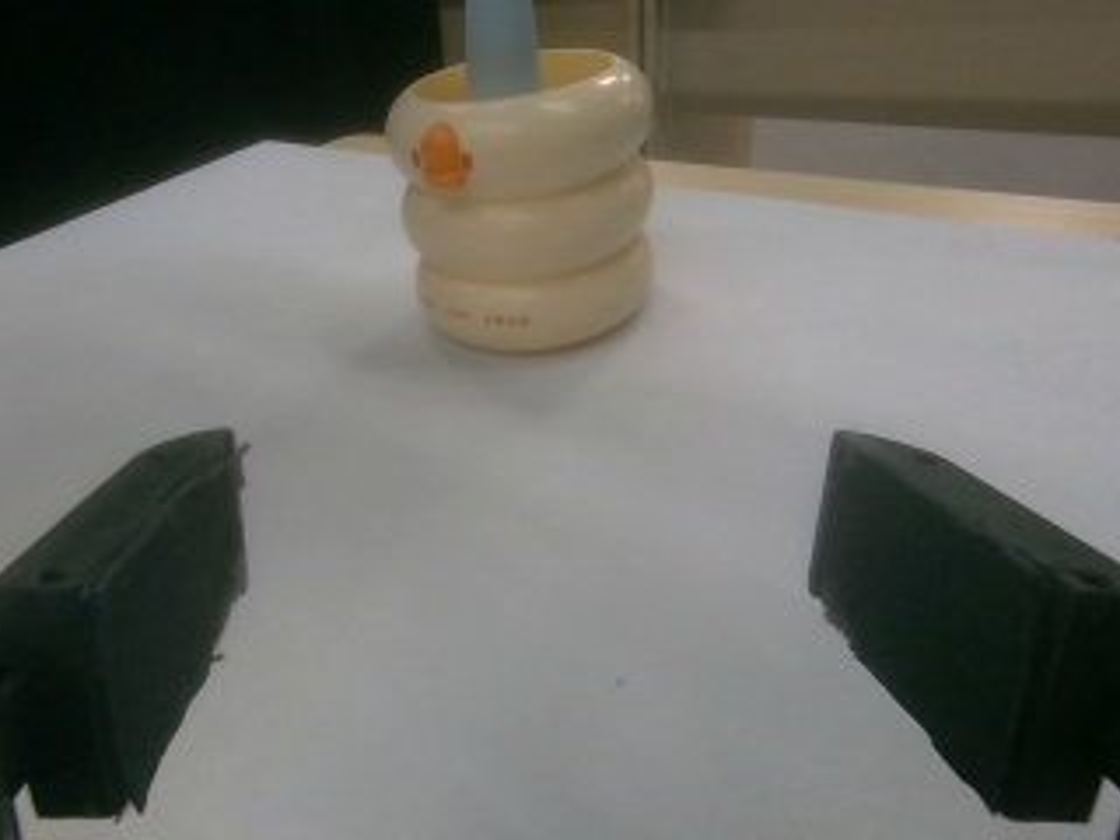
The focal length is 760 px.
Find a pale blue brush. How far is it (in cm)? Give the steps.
Location: (505, 50)
Opposite edges: (467, 49), (537, 49)
Apparent size = 537 - 467 = 70 px
Physical size: about 2.6 cm
Distance from the camera = focal length * physical size / apparent size = 760 * 2.6 / 70 = 28.2 cm
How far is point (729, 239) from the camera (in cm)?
37.3
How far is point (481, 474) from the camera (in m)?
0.26
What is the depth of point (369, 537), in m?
0.24
